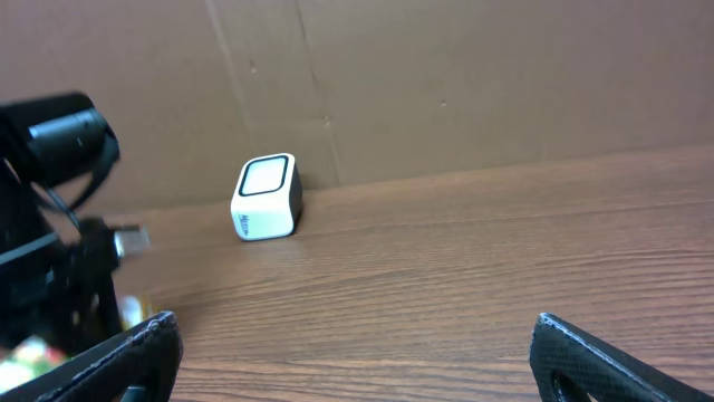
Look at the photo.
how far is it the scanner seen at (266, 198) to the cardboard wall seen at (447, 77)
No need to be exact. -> 33 centimetres
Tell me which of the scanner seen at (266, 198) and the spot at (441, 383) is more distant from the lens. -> the scanner seen at (266, 198)
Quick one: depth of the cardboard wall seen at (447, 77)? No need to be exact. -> 55 centimetres
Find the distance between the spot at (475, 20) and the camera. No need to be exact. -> 51 centimetres
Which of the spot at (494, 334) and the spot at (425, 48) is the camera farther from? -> the spot at (425, 48)
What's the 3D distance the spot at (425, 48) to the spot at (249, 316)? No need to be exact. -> 44 centimetres
